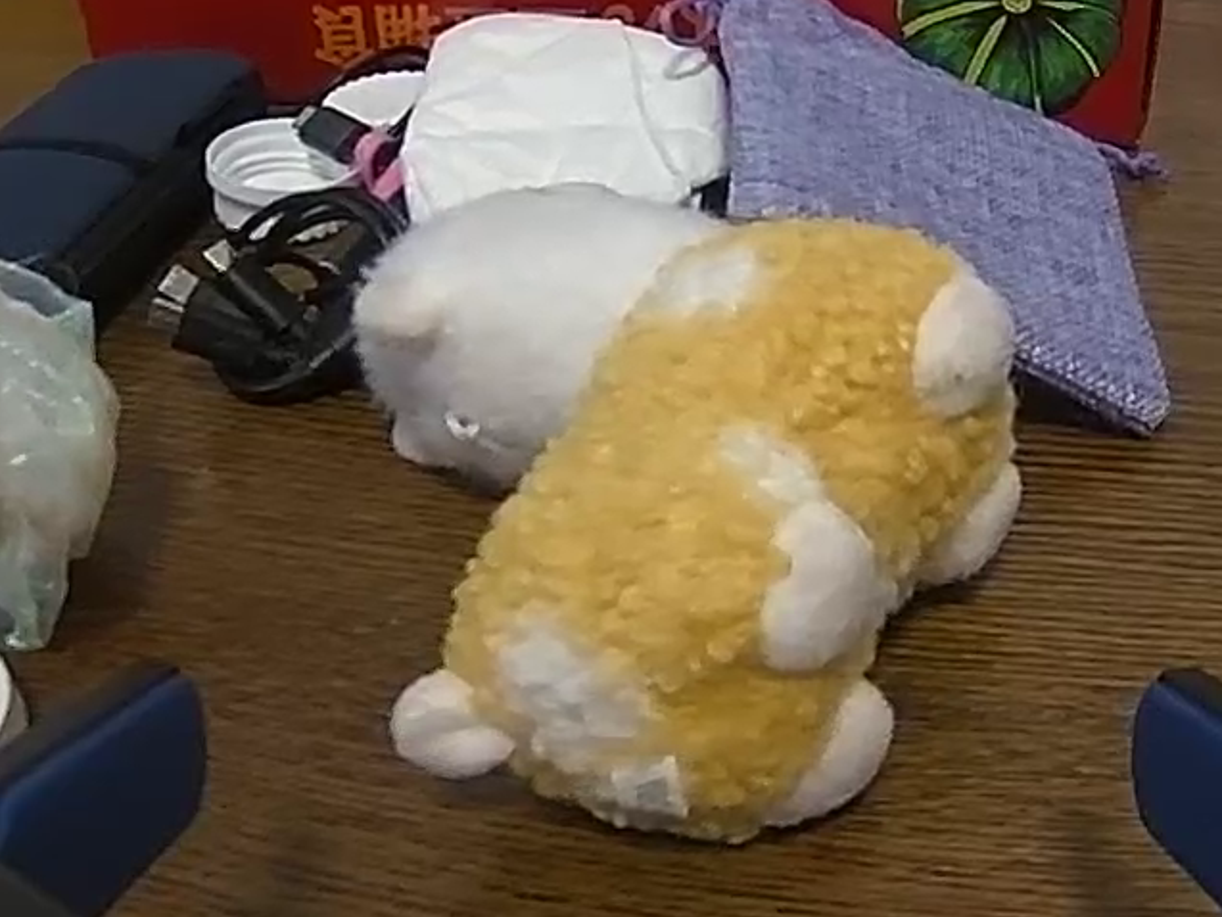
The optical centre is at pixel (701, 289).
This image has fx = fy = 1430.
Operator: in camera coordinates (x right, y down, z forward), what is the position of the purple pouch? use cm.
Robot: (5.3, -3.1, 28.9)
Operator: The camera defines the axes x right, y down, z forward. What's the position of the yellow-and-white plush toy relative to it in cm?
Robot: (0.7, 1.9, 17.5)
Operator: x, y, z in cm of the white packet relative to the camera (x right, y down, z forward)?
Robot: (-2.5, -5.4, 33.4)
